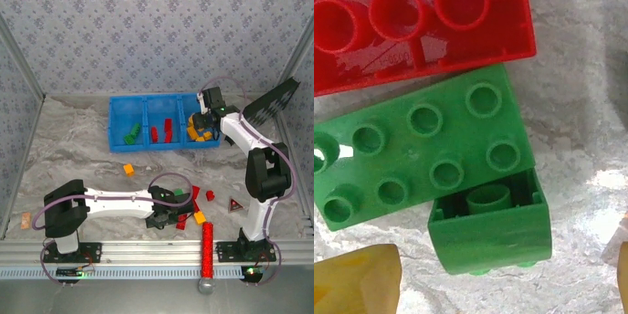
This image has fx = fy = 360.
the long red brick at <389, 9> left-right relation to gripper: left
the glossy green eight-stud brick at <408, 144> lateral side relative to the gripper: left
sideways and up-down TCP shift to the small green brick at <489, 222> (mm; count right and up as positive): [-5, 10]
